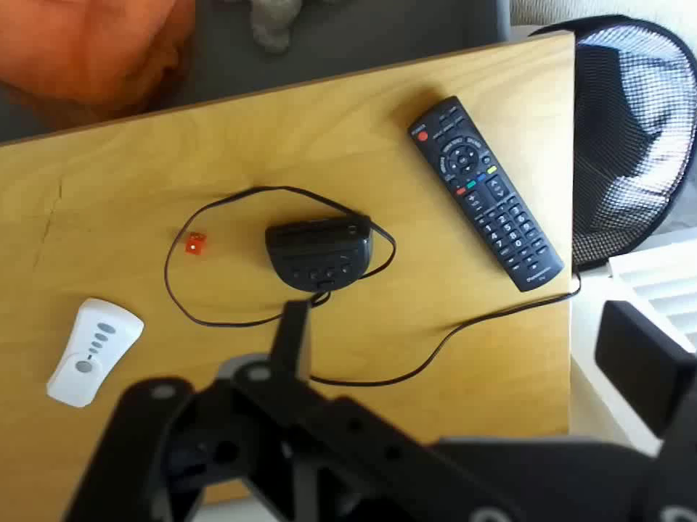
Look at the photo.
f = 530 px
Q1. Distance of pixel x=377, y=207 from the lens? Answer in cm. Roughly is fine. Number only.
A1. 53

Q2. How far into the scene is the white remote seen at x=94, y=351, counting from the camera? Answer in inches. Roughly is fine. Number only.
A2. 22

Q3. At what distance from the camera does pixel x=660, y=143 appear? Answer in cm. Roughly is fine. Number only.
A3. 94

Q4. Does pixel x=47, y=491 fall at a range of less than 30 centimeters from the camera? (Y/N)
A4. N

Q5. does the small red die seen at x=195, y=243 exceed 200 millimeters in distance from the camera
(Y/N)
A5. Y

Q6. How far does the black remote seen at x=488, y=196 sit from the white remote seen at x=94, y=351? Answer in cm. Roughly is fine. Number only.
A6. 43

